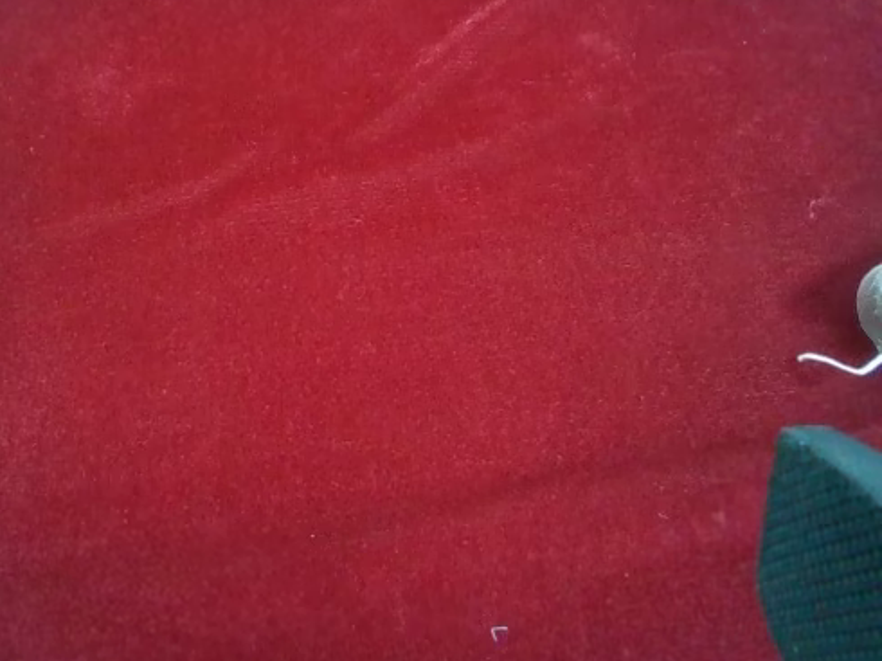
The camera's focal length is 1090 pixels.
**Given the gripper's current pointing direction, how far ahead of the fingertips is the hook @ <837, 362> in cm?**
25.4cm

